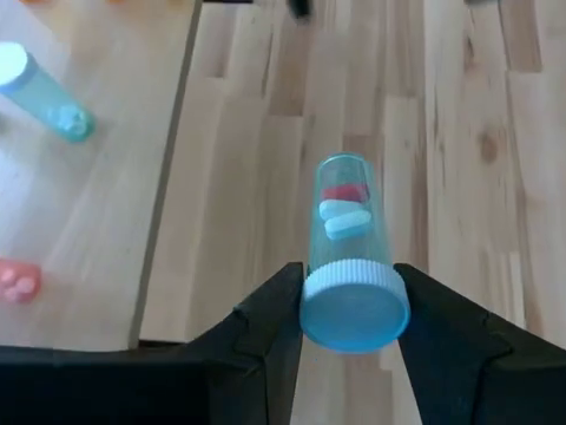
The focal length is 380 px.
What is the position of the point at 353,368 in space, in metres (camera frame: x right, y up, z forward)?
(0.062, -0.138, 0.331)

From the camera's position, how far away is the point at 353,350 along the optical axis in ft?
0.297

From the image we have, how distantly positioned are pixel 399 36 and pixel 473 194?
20.5 centimetres

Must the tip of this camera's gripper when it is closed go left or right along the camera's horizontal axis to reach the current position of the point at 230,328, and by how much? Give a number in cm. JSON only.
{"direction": "left", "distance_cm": 3.0}

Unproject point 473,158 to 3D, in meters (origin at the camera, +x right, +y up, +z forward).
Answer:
(0.197, 0.056, 0.377)

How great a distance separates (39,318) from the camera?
225 mm

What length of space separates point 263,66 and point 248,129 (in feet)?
0.264

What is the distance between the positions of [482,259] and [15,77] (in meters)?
0.370

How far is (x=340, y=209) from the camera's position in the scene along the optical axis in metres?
0.110

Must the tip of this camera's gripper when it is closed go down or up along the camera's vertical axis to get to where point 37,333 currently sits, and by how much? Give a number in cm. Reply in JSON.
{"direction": "down", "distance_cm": 4.7}

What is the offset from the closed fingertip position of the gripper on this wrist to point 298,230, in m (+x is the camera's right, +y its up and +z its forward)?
(-0.004, 0.002, 0.266)

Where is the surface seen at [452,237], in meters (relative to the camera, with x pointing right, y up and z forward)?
(0.164, -0.025, 0.355)

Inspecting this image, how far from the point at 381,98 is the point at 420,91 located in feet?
0.144

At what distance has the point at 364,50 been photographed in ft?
1.410

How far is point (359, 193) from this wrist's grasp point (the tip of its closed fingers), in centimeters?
2.8

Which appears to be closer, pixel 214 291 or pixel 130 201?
pixel 130 201

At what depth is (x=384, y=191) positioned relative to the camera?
0.377 meters

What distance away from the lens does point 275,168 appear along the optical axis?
15.63 inches

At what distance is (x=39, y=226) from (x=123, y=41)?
0.448 ft

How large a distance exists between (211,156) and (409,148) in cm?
20.7

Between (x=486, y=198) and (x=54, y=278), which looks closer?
(x=54, y=278)

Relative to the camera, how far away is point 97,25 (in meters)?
0.285

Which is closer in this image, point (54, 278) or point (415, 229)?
point (54, 278)

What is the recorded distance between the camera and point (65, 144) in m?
0.257

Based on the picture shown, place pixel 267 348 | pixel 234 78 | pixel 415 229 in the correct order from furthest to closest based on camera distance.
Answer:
1. pixel 234 78
2. pixel 415 229
3. pixel 267 348

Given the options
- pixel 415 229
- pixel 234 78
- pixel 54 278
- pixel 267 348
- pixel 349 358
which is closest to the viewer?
pixel 267 348

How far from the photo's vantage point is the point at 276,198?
15.23 inches
